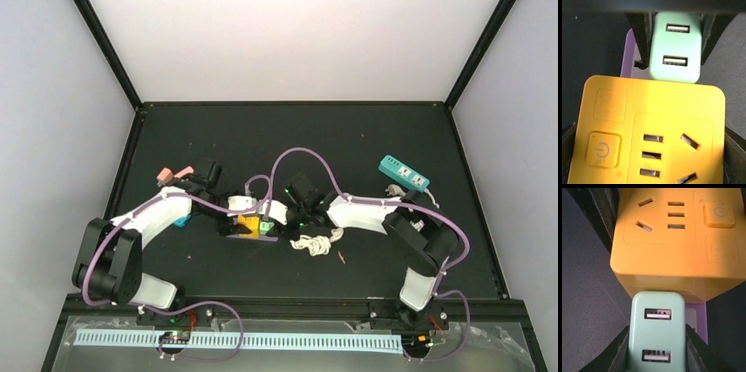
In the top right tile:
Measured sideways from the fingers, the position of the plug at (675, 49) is 1.4 centimeters right.
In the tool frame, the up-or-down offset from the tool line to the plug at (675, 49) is 3.6 centimeters up.
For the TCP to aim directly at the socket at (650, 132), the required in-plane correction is 0.1 centimeters right and 1.6 centimeters up.
